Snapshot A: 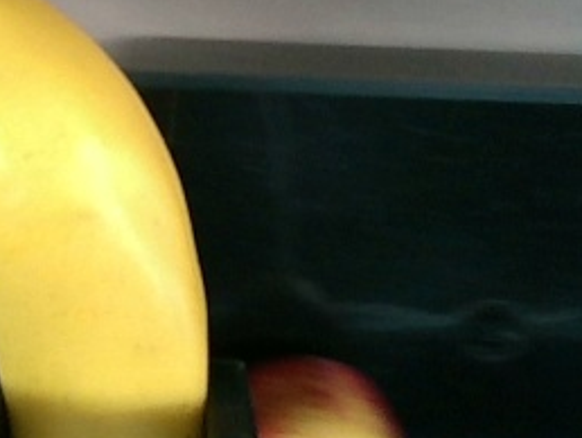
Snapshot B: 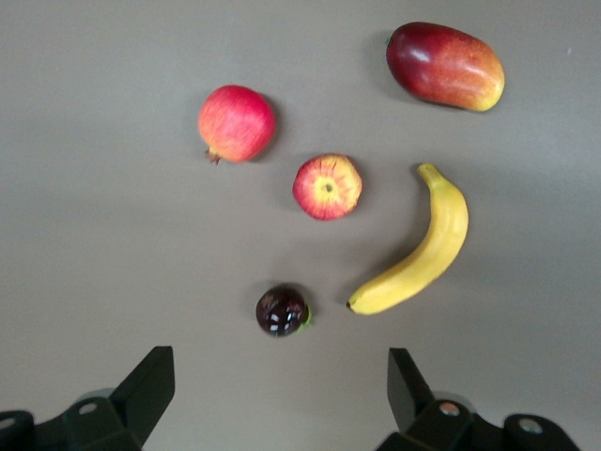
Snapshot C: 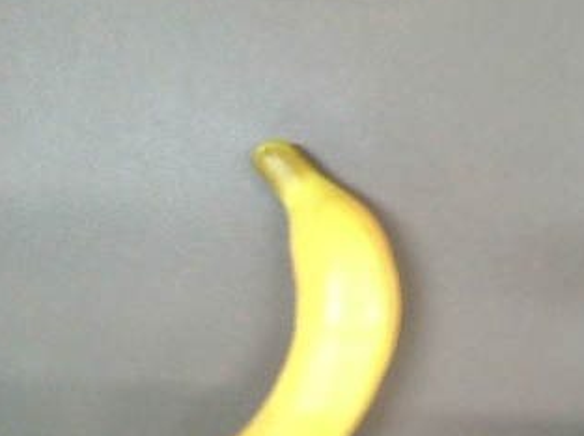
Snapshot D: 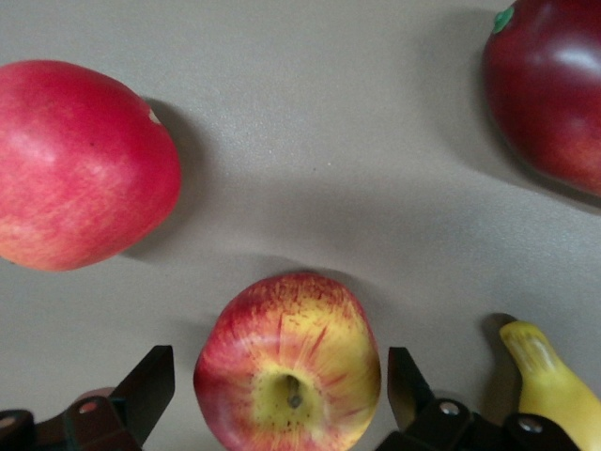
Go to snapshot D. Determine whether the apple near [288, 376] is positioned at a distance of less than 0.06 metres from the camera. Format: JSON {"estimate": false}
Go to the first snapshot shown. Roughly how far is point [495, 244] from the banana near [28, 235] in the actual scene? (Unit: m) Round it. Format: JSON {"estimate_m": 0.25}
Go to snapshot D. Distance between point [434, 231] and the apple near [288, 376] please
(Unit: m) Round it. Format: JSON {"estimate_m": 0.10}
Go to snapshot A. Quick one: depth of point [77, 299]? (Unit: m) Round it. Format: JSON {"estimate_m": 0.13}
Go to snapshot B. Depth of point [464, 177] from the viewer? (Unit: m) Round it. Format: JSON {"estimate_m": 0.41}
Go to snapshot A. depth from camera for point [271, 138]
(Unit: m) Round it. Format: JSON {"estimate_m": 0.32}
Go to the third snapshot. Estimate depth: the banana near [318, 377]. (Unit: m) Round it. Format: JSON {"estimate_m": 0.26}
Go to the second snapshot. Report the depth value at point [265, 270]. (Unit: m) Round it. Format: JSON {"estimate_m": 0.47}
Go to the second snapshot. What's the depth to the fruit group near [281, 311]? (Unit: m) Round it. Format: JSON {"estimate_m": 0.43}
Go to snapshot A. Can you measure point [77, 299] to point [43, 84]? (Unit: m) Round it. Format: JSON {"estimate_m": 0.03}
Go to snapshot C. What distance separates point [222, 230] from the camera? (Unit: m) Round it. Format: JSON {"estimate_m": 0.31}
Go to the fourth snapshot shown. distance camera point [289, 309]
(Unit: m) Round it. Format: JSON {"estimate_m": 0.13}
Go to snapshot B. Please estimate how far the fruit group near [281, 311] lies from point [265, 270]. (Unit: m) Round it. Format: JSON {"estimate_m": 0.06}
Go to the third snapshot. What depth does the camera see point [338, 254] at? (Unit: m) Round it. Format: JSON {"estimate_m": 0.26}
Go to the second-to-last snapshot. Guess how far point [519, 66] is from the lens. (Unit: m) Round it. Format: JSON {"estimate_m": 0.28}
